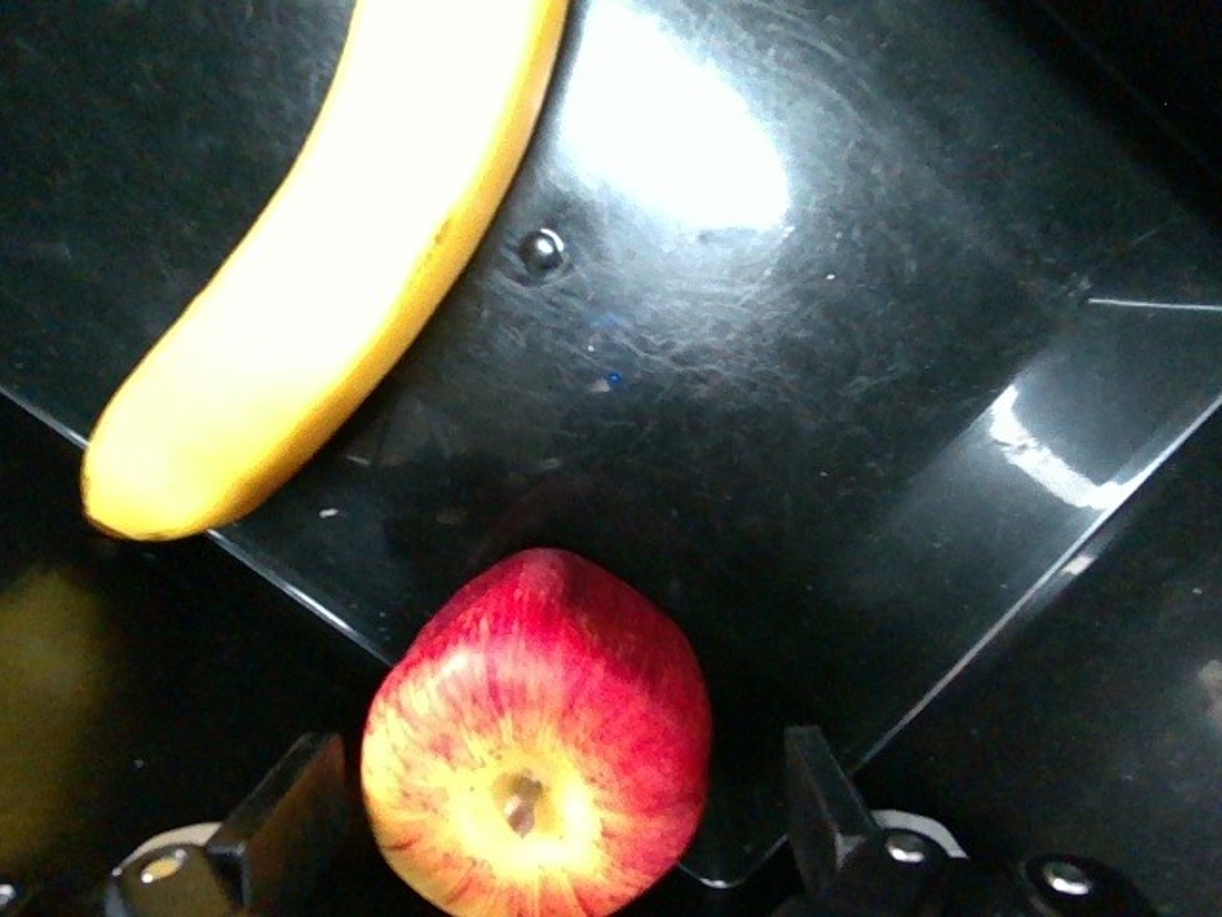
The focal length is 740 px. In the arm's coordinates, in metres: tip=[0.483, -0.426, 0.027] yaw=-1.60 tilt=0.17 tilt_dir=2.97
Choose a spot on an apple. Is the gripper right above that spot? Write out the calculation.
Apple: at (537, 744)
Spot straight below the gripper: (570, 746)
Offset right in the picture ~ -0.003 m
Offset up in the picture ~ 0.021 m
Picture right, in the arm's axes = (cos(yaw), sin(yaw)) = (cos(-1.60), sin(-1.60)) = (-0.029, -1.000)
Picture up, in the arm's axes = (-sin(yaw), cos(yaw)) = (1.000, -0.029)
Move = offset right * picture right + offset up * picture up = -0.003 * (-0.029, -1.000) + 0.021 * (1.000, -0.029) = (0.021, 0.002) m
New position = tip + move = (0.483, -0.426) + (0.021, 0.002) = (0.504, -0.424) m
Length of the move = sqrt(0.021**2 + 0.002**2) = 0.021 m
Lined up (within 0.02 m)? 0.021 >= 0.02, so no
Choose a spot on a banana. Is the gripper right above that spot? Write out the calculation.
Banana: at (375, 220)
Spot straight below the gripper: (570, 746)
Offset right in the picture ~ -0.031 m
Offset up in the picture ~ 0.112 m
Picture right, in the arm's axes = (cos(yaw), sin(yaw)) = (cos(-1.60), sin(-1.60)) = (-0.029, -1.000)
Picture up, in the arm's axes = (-sin(yaw), cos(yaw)) = (1.000, -0.029)
Move = offset right * picture right + offset up * picture up = -0.031 * (-0.029, -1.000) + 0.112 * (1.000, -0.029) = (0.113, 0.028) m
New position = tip + move = (0.483, -0.426) + (0.113, 0.028) = (0.596, -0.398) m
Length of the move = sqrt(0.113**2 + 0.028**2) = 0.116 m
Lined up (within 0.02 m)? 0.116 >= 0.02, so no
